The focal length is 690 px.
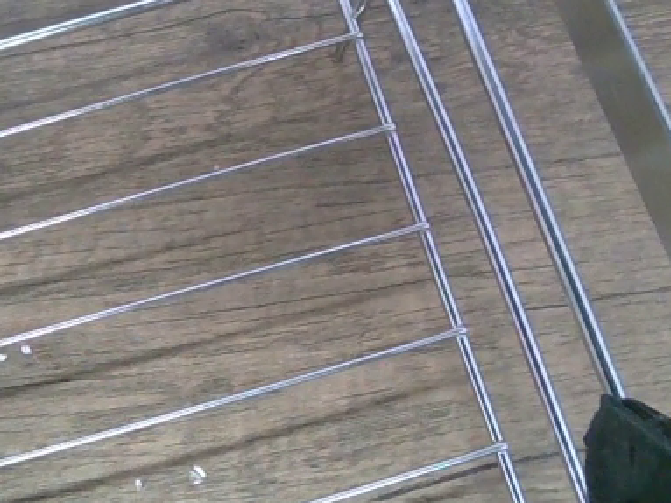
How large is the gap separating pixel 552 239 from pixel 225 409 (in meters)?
0.11

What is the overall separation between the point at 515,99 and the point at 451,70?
2.3 cm

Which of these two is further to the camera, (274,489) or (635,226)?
(635,226)

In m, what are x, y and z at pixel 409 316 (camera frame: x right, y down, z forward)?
(0.022, 0.019, 0.213)

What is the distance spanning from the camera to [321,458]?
0.20 metres

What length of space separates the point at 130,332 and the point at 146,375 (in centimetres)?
1.4

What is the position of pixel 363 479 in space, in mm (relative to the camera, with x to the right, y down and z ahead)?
(7, 65, 205)

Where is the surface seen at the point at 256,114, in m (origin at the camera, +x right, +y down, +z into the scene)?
(-0.026, -0.045, 0.221)

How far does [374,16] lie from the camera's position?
0.755ft

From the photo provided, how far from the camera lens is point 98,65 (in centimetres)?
22.0

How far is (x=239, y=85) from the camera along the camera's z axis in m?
0.22

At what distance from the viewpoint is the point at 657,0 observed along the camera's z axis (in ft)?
0.78

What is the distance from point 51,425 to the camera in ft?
0.66

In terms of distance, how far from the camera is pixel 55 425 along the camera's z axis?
20.0cm

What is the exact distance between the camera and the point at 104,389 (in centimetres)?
20.3

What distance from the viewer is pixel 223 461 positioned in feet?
0.66

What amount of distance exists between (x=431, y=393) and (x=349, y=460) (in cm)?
3.1

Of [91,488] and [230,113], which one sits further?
[230,113]

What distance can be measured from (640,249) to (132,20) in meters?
0.18

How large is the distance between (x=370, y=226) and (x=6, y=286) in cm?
11.6

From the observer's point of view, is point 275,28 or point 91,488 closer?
point 91,488
